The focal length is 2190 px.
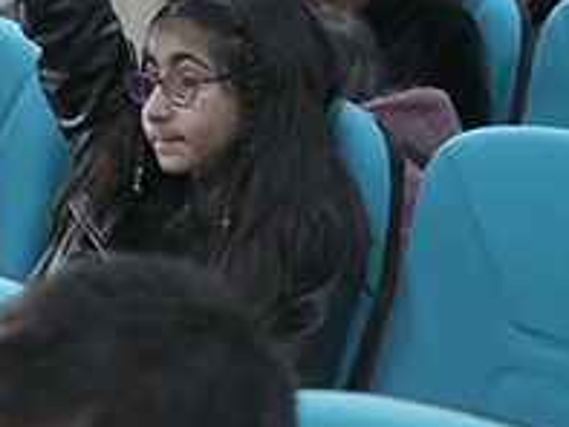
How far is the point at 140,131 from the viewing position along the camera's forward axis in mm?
2659

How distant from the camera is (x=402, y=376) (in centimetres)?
237

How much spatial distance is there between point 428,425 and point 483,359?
0.89m

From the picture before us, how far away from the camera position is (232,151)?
254 cm

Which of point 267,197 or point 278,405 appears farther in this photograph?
point 267,197

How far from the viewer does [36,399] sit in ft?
3.94

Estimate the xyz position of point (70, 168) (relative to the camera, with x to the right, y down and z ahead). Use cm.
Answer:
(-28, -6, 287)

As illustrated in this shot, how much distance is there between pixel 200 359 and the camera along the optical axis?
122 cm

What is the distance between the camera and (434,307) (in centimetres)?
235

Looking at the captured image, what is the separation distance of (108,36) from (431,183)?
633 mm

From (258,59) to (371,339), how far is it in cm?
35

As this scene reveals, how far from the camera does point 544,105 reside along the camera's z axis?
11.0 ft

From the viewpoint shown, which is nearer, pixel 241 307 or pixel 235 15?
pixel 241 307

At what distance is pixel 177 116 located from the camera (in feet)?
8.32

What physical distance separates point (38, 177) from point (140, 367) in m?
1.68

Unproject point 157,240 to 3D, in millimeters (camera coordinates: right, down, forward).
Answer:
(-150, 33, 2598)

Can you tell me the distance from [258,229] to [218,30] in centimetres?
27

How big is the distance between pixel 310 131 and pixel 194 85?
150 millimetres

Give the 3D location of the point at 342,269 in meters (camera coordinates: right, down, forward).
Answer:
(0.06, 0.06, 2.43)

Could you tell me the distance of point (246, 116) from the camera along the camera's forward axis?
8.32ft

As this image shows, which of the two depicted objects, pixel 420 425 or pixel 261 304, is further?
pixel 261 304
